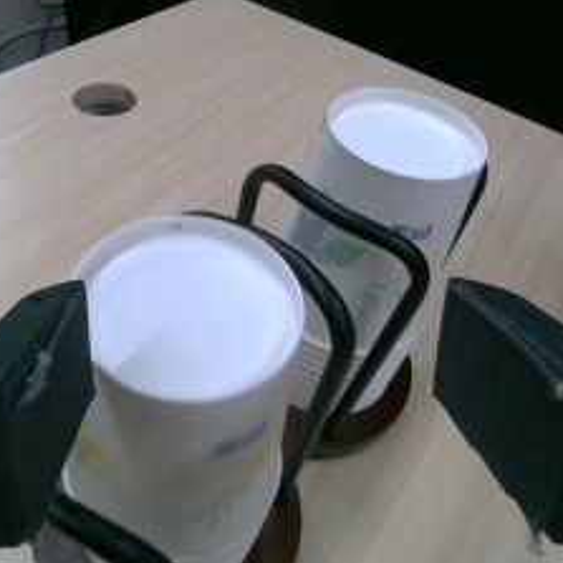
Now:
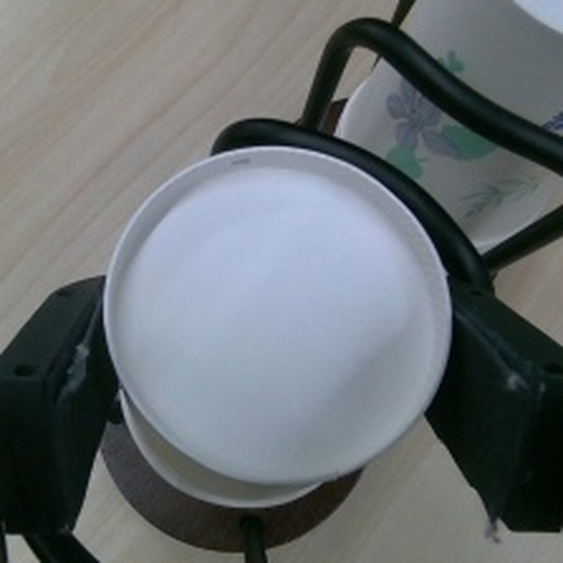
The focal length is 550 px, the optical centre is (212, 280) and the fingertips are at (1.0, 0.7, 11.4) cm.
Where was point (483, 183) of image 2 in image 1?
[360, 287]
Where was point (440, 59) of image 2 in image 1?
[318, 191]
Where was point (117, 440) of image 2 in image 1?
[51, 539]
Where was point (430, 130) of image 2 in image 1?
[318, 247]
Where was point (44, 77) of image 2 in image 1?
[35, 242]
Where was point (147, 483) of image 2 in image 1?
out of view
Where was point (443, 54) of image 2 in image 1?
[320, 191]
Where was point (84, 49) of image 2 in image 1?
[71, 225]
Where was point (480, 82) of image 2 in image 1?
[344, 203]
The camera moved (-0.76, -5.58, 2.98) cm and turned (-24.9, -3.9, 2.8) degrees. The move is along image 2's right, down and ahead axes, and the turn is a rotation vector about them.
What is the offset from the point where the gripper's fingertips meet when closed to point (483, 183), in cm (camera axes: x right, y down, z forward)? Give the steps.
In image 1: (360, 287)
Lens distortion: small
Without the rotation = (360, 287) rotated by (24.9, 3.9, -2.8) degrees = (413, 21)
Parallax in y = 21 − 183 = -162 px
Pixels from centre = 21 − 280 = -259 px
Depth = (focal length × move down − pixels from centre × move ahead) ÷ parallax = (550 × (-5.58) − (-259) × 2.98) ÷ (-162) = (-3069 − (-771.82)) ÷ (-162) = -2297.18 ÷ (-162) = 14.2 cm
Right of the camera = (x − centre x) × depth ÷ focal length = (483 − 212) × 14.2 ÷ 550 = 7.0 cm
Down from the camera = (y − centre y) × depth ÷ focal length = (183 − 280) × 14.2 ÷ 550 = -2.5 cm
From the fingertips = (right, down, depth) − fingertips = (7.0, -2.5, 14.2) − (1.0, 0.7, 11.4) = (6.0, -3.2, 2.8) cm
If I closed now, would that point be between the fingertips? no
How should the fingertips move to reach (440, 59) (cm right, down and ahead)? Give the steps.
In image 1: (318, 191)
Lens distortion: small
Without the rotation = (318, 191) rotated by (24.9, 3.9, -2.8) degrees = (371, -105)
Parallax in y = -105 − 59 = -164 px
Pixels from centre = -105 − 280 = -385 px
Depth = (focal length × move down − pixels from centre × move ahead) ÷ parallax = (550 × (-5.58) − (-385) × 2.98) ÷ (-164) = (-3069 − (-1147.3)) ÷ (-164) = -1921.7 ÷ (-164) = 11.7 cm
Right of the camera = (x − centre x) × depth ÷ focal length = (440 − 212) × 11.7 ÷ 550 = 4.9 cm
Down from the camera = (y − centre y) × depth ÷ focal length = (59 − 280) × 11.7 ÷ 550 = -4.7 cm
From the fingertips = (right, down, depth) − fingertips = (4.9, -4.7, 11.7) − (1.0, 0.7, 11.4) = (3.9, -5.4, 0.3) cm
If I closed now, would that point be between the fingertips? no
